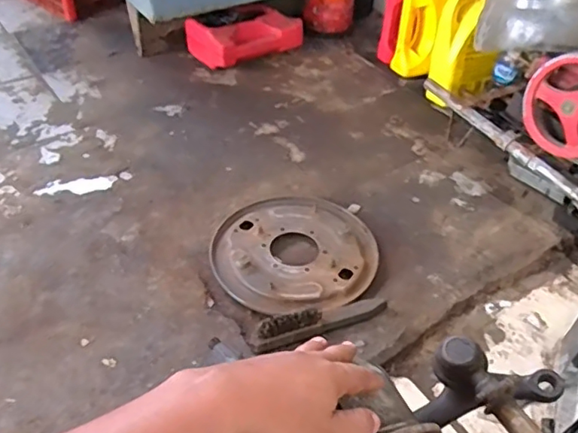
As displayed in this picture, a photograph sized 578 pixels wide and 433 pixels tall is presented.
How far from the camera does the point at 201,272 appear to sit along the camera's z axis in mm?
982

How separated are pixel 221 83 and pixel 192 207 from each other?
17.44 inches

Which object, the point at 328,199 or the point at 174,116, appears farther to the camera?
the point at 174,116

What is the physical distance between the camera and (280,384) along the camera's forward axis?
33.3 cm

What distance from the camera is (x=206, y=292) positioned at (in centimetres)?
94.7

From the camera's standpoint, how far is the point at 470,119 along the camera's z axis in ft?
3.85

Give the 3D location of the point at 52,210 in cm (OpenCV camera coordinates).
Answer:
(-44.6, -0.9, 106.3)

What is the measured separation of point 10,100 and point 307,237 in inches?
30.30

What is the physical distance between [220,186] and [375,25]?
2.500 feet

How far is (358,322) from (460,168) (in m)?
0.50

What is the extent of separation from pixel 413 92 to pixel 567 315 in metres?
0.69

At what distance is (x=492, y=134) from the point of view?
1132 mm

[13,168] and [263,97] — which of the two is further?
[263,97]

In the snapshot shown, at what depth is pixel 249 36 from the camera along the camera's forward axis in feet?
4.60

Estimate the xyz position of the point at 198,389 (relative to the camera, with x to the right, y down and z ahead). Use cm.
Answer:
(-5.1, 9.8, 30.8)

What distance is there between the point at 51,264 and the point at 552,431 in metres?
0.85

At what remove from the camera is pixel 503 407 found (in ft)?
1.53

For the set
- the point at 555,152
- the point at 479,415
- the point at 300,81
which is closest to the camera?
the point at 479,415

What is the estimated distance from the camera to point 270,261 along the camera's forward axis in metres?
0.99

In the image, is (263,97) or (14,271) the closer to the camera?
(14,271)

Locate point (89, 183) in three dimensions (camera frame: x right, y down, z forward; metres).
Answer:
(-0.398, -0.063, 1.132)

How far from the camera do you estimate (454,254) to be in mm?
1036

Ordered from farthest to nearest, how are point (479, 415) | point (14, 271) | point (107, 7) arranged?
point (107, 7) > point (14, 271) > point (479, 415)
